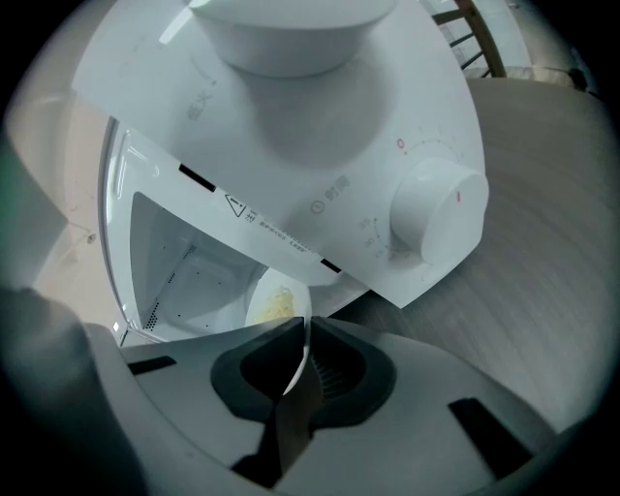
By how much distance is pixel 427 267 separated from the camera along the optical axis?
0.087m

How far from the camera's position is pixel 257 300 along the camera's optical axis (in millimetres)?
163

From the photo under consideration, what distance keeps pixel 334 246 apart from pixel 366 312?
0.429 feet

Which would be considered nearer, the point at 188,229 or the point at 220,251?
the point at 188,229

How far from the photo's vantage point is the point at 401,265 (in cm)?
8.3

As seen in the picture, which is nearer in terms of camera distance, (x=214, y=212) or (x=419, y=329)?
(x=214, y=212)

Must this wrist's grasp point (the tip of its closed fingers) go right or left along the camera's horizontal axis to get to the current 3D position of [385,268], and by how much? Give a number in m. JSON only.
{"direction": "right", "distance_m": 0.054}

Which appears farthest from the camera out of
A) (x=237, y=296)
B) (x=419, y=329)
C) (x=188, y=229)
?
(x=237, y=296)

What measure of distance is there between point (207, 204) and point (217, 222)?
12 millimetres

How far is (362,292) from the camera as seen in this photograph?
0.470 ft

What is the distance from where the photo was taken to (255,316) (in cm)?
15.5

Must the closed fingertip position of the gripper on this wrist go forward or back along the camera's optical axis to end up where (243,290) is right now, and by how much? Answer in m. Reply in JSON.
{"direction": "forward", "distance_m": 0.248}

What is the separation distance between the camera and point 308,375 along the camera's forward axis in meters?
0.164

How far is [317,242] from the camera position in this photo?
0.232 feet

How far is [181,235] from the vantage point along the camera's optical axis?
27.3 cm

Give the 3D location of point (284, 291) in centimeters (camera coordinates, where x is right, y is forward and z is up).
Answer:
(-2.4, 14.3, -4.3)

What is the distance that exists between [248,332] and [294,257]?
56mm

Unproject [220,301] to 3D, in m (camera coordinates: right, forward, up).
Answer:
(-0.233, 0.346, -0.142)

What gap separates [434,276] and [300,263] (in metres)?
0.107

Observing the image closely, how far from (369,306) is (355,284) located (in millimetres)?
55

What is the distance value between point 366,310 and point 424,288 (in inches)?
3.06

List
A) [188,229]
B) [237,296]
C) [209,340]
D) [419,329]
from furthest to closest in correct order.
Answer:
[237,296] > [188,229] > [419,329] > [209,340]

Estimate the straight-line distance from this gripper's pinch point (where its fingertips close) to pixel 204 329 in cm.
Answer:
30.5

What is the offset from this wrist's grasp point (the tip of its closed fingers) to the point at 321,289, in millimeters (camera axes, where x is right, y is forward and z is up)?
(19, 23, 16)

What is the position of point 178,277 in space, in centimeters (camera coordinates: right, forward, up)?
(-31.7, 28.9, -7.1)

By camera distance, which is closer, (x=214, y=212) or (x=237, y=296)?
(x=214, y=212)

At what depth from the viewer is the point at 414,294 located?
0.346 feet
